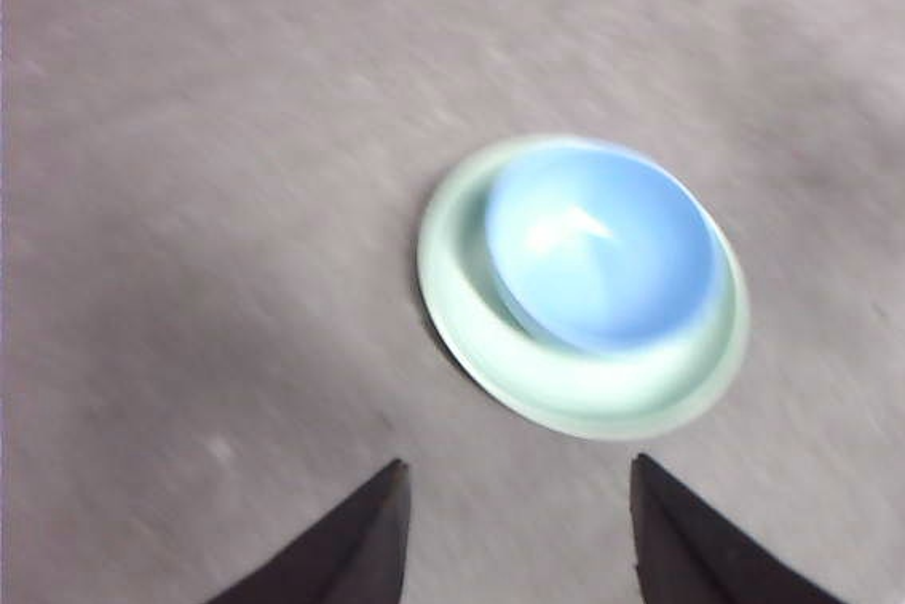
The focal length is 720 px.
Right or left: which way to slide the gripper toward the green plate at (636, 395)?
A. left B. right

B.

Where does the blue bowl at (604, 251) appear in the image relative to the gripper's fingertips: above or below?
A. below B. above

B.

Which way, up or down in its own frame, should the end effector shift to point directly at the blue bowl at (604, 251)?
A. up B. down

B.

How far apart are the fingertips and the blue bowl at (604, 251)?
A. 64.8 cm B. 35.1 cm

B.

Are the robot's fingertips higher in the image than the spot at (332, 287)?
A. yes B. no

B.

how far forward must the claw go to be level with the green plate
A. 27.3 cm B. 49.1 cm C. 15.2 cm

A.

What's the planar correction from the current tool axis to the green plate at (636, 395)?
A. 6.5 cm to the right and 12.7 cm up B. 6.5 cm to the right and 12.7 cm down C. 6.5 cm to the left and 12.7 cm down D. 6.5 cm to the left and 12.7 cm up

B.

